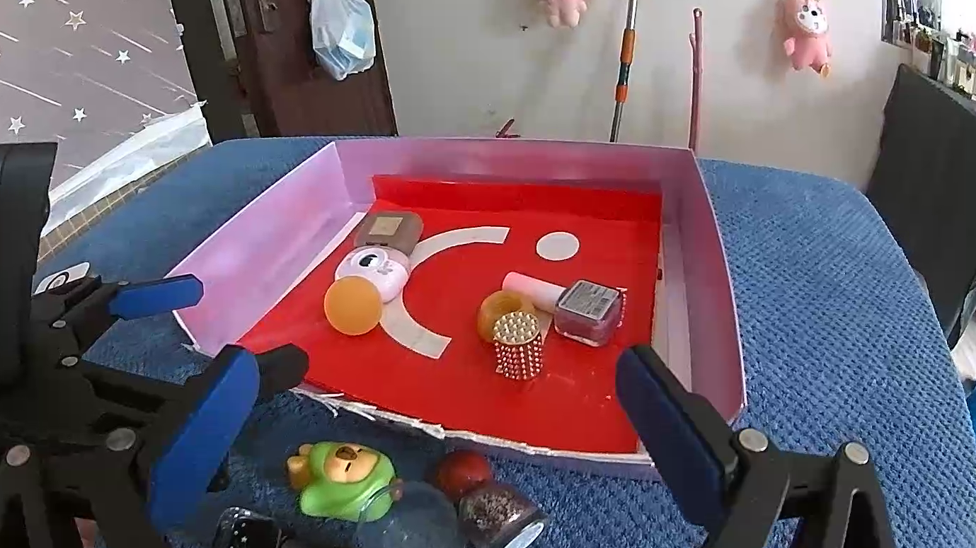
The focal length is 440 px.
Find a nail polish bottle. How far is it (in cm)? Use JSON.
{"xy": [584, 312], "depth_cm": 23.1}
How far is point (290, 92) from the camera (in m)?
0.893
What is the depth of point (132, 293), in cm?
18.8
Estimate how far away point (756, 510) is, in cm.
4.4
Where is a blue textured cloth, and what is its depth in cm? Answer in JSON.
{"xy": [805, 286], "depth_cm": 22.8}
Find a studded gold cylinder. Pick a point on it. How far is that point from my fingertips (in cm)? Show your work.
Where the fingertips would meet: pixel (439, 344), depth ≈ 12.9 cm
Studded gold cylinder: pixel (518, 340), depth ≈ 21.4 cm
Forward = object depth - fingertip depth = 21.4 - 12.9 = 8.5 cm
Right of the fingertips ≈ 4.1 cm
Down from the fingertips ≈ 2.3 cm
Straight-line distance = √(forward² + right² + down²) = √(8.5² + 4.1² + 2.3²) = 9.7 cm
